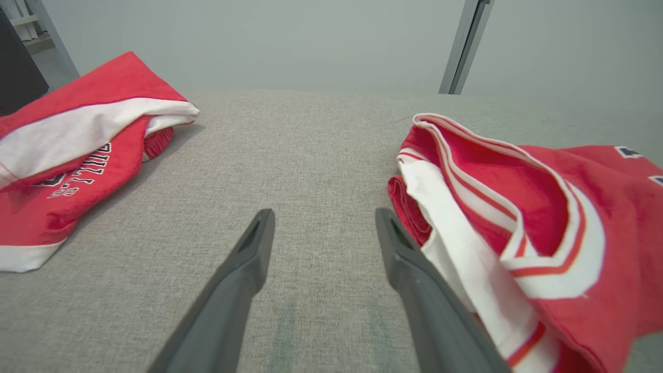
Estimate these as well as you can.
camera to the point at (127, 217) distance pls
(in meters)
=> about 0.187 m
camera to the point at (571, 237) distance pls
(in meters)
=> about 0.120 m
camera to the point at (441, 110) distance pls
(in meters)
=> about 0.327 m
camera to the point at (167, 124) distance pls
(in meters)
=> about 0.235 m
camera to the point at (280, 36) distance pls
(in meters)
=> about 0.566 m
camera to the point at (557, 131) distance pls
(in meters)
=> about 0.294 m
